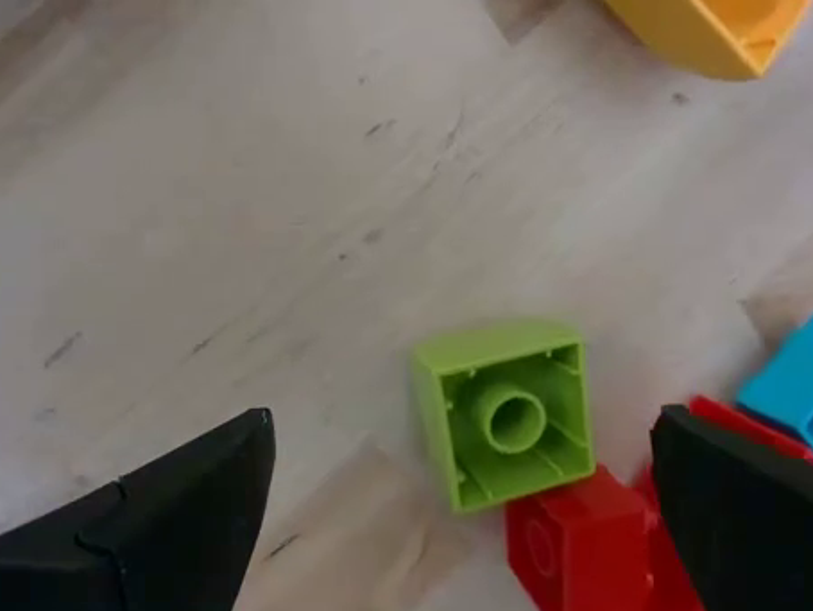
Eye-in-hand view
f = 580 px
[request] Looking at this frame, how far are the fingertips from the red block seen at <575, 525>?
[reply] Roughly 3.2 cm.
[request] Determine the left-right offset of the lime-green block seen at <500, 373> from the fingertips.
[reply] Probably 0.9 cm right.
[request] depth of the lime-green block seen at <500, 373>
[reply] Estimated at 12.0 cm.
[request] What's the gripper-frame vertical offset between the gripper's line and the lime-green block seen at <500, 373>?
[reply] Offset is 0.5 cm up.
